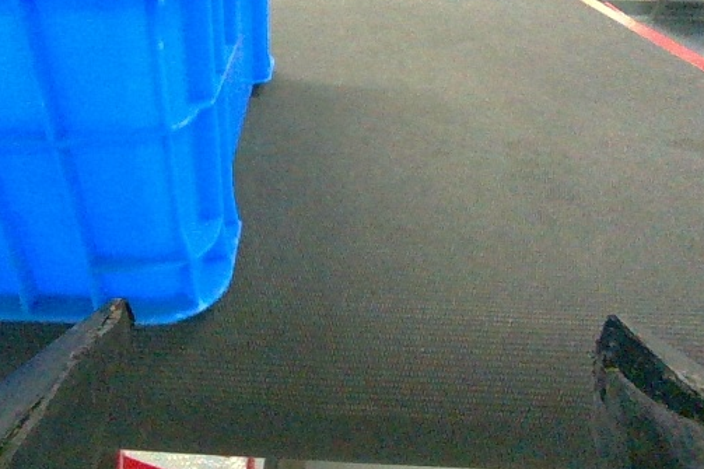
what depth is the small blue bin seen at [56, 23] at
About 6.5 inches

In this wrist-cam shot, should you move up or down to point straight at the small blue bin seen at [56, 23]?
Up

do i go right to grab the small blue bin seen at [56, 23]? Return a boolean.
False

